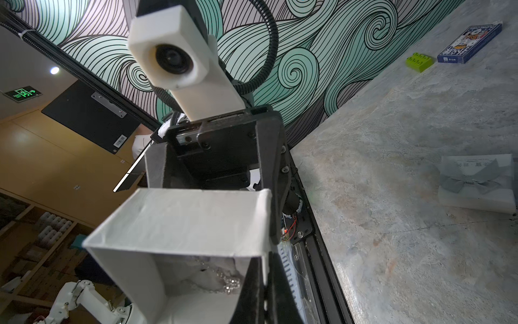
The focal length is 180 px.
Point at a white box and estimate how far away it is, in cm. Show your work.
Position in the image: (170, 225)
Endpoints: (92, 255), (267, 257)
Size in the image = sqrt((267 - 92)^2 + (257 - 255)^2) = 175 px
Physical size ≈ 7.6 cm
Depth = focal length * physical size / size in the image = 180 * 7.6 / 175 = 7.8 cm
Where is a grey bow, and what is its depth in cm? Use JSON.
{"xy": [452, 180], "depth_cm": 32.0}
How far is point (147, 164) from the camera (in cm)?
13.5
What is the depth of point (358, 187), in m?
0.437
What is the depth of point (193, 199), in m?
0.091
